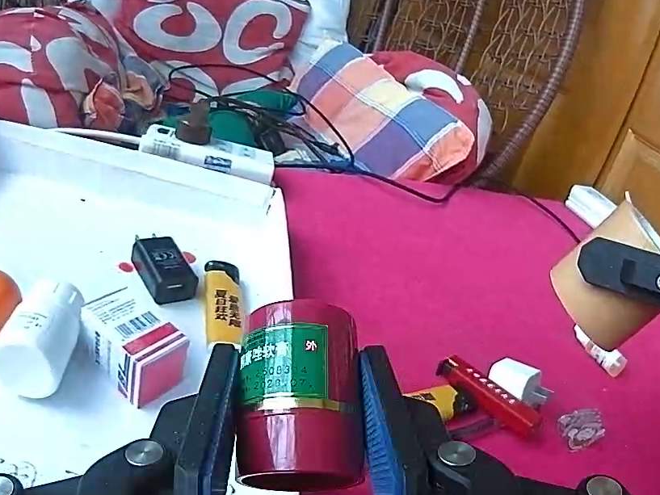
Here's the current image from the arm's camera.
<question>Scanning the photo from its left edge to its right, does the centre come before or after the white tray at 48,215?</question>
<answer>after</answer>
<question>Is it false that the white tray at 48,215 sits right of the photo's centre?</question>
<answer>yes</answer>
